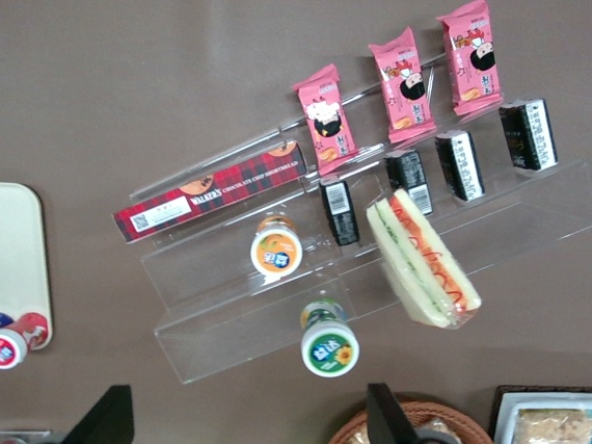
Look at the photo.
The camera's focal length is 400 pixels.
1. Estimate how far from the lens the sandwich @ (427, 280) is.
I'd say 38 cm.
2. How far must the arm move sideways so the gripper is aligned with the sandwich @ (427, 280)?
15 cm right.
